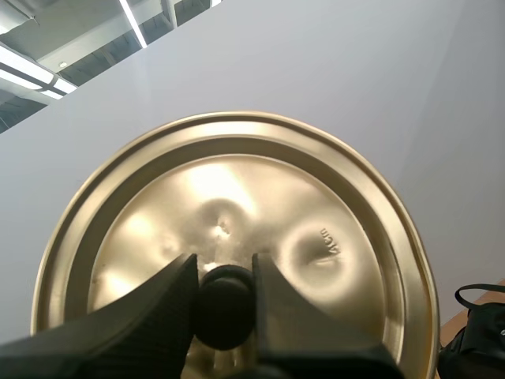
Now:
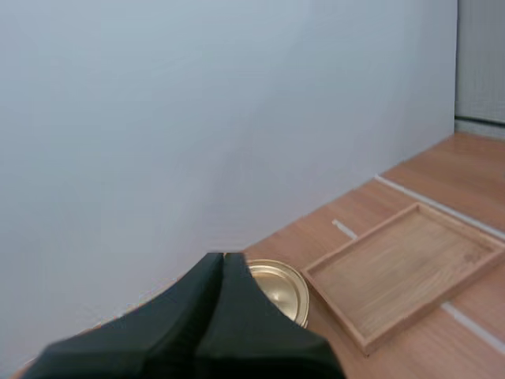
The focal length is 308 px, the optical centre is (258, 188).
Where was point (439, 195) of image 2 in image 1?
out of view
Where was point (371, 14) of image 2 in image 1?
[463, 138]
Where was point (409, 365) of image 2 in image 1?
out of view
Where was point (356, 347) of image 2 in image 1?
out of view
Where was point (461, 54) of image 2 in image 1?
out of view
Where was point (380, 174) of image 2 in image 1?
out of view
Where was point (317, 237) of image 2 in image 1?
hidden
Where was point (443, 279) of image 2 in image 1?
out of view
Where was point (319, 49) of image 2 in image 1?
[422, 180]
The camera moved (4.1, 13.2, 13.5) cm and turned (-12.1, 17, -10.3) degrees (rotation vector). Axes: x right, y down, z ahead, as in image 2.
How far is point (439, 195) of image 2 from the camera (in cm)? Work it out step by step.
In image 1: out of view, so can't triangulate
Depth by eye ≈ 59.4 cm
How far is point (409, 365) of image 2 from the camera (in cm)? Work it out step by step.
In image 1: out of view, so can't triangulate
Depth by eye ≈ 36.7 cm
